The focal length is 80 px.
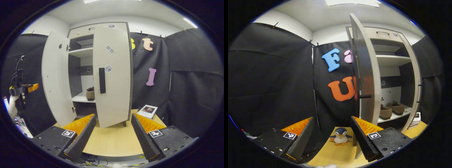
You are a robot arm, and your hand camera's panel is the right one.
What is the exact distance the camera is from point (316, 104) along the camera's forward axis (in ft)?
3.164

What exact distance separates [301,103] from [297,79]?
0.971ft

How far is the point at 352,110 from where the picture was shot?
0.900 m

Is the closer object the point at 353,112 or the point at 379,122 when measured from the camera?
the point at 379,122

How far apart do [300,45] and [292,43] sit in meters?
0.123

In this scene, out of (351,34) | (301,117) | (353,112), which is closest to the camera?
(351,34)

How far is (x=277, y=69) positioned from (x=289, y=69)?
0.136 metres

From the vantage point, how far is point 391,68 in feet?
1.950

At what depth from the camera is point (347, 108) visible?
909mm

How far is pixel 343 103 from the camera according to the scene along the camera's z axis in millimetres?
918

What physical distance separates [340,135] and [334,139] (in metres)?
0.110

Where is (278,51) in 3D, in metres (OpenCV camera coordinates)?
(-0.537, -0.344, 0.438)

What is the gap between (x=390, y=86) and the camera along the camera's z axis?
1.963 ft

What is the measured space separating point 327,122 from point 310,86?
0.639m

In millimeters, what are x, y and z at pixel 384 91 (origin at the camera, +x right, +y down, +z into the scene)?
(422, 75, 609)

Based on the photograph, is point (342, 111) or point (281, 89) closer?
point (281, 89)

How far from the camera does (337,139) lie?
477 millimetres

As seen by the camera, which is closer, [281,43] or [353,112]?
[281,43]

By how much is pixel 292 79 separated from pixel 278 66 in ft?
0.684

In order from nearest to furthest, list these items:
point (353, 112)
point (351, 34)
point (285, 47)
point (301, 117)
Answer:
point (351, 34)
point (285, 47)
point (301, 117)
point (353, 112)

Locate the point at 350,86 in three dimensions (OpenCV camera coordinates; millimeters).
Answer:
(129, 41, 913)

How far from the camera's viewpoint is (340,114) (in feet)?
3.020

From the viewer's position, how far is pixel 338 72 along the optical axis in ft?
3.060
